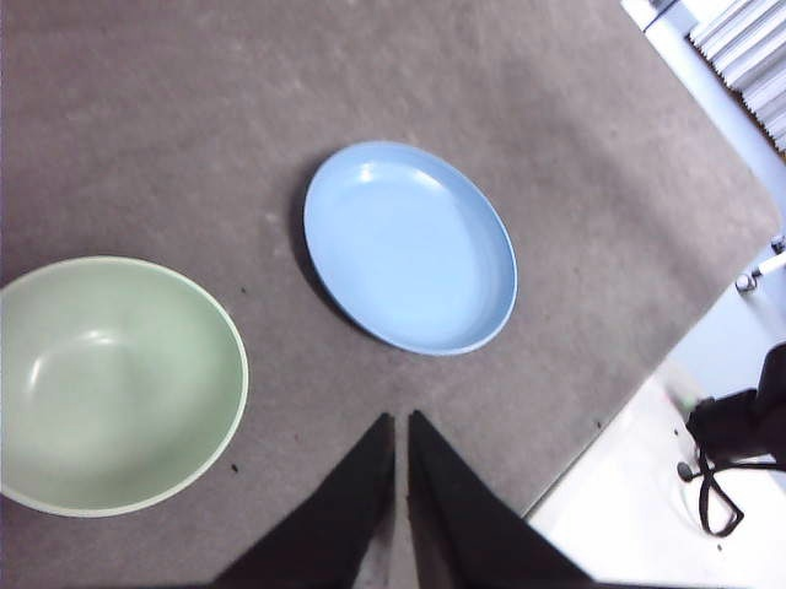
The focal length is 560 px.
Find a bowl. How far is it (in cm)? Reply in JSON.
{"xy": [111, 381], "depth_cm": 33.9}
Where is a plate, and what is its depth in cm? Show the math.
Location: (410, 246)
Endpoints: (323, 162), (496, 335)
Apparent size = √((496 - 323)² + (335 - 162)²) = 245 px
Physical size ≈ 20.0 cm
Distance = focal length × physical size / apparent size = 560 × 20.0 / 245 = 45.7 cm
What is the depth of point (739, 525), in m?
0.534
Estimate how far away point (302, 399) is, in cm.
38.5
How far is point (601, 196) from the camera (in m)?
0.663
